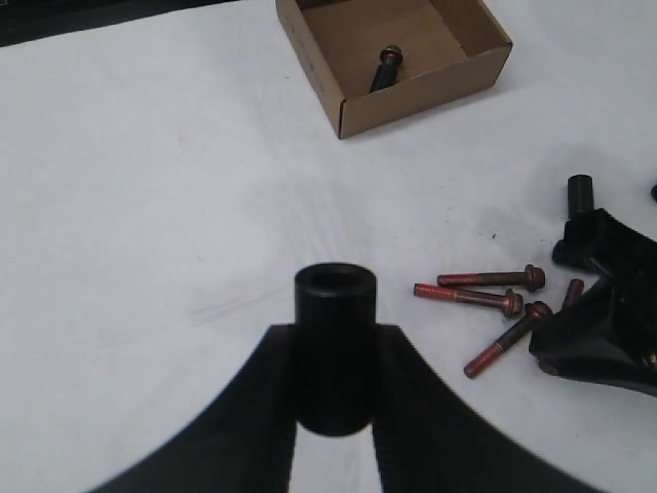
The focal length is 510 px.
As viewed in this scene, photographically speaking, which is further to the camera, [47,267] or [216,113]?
[216,113]

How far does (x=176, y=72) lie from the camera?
0.432 meters

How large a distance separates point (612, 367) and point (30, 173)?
16.11 inches

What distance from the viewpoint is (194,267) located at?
1.181 feet

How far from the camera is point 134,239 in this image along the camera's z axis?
0.368 metres

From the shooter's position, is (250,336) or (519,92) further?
(519,92)

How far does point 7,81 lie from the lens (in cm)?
42.3

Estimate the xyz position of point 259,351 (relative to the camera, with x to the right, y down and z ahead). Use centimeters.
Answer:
(-1.4, 2.5, 10.0)

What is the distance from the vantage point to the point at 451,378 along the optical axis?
33.2 cm

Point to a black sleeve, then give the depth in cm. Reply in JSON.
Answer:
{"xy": [336, 344], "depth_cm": 10.4}

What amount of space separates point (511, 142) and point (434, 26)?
13.4 centimetres

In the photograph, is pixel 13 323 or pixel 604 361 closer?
pixel 604 361

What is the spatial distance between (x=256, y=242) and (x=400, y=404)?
293 millimetres

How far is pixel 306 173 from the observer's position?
1.295ft

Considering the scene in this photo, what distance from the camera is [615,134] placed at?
1.367 ft

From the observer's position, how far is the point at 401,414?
81 mm

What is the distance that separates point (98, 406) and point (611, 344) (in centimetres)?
29.8

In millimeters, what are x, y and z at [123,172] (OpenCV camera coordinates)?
(-158, -40, 391)
